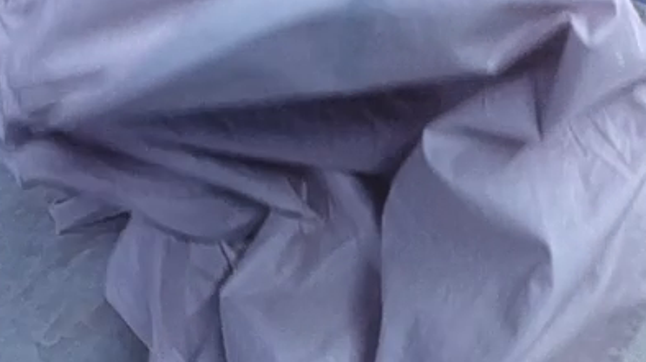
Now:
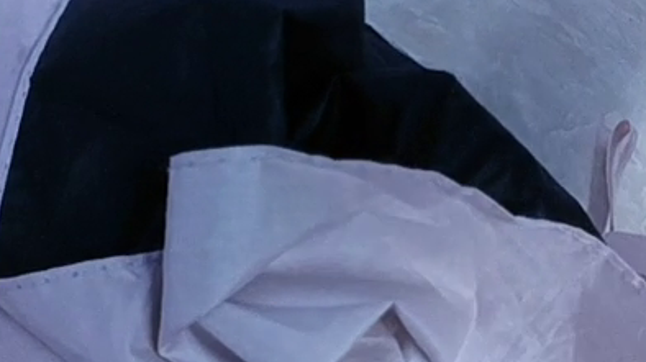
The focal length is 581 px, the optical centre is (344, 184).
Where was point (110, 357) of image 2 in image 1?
[129, 262]
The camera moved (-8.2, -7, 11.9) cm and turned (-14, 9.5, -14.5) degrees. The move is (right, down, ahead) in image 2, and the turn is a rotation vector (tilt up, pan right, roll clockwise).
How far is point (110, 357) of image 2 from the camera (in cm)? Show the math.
Match in image 1: (129, 262)
Lens distortion: too large to triangulate
Estimated depth ≈ 7.6 cm
